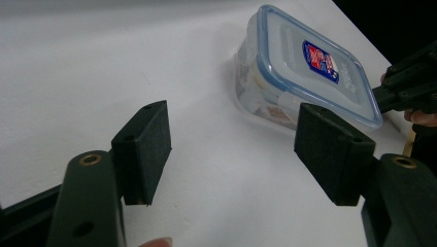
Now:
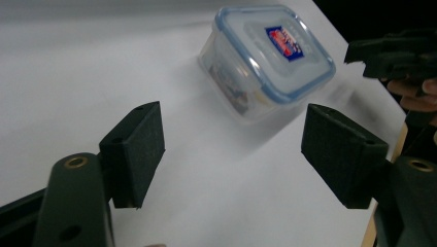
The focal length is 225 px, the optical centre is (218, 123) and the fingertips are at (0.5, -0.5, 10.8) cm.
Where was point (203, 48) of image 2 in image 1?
[240, 44]
